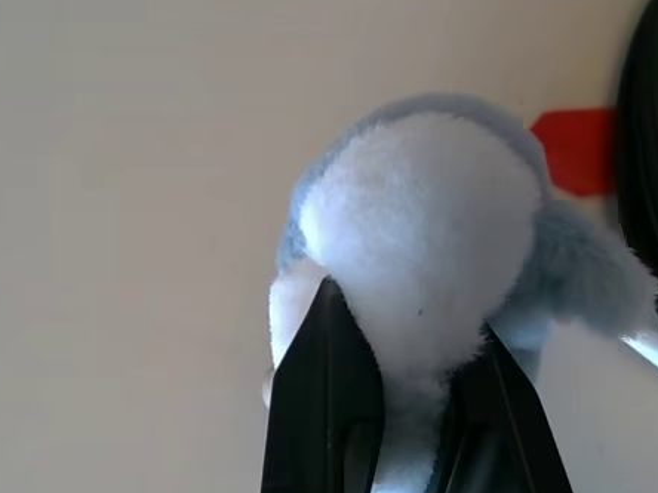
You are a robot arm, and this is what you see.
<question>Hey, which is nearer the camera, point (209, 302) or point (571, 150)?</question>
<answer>point (571, 150)</answer>
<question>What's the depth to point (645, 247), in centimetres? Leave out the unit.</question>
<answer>15.7</answer>
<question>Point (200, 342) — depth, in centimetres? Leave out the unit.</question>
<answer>20.1</answer>
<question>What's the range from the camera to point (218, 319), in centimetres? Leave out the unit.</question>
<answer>20.0</answer>
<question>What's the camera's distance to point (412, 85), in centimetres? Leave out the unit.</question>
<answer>19.6</answer>
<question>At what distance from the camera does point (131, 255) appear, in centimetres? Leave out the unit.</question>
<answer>21.8</answer>
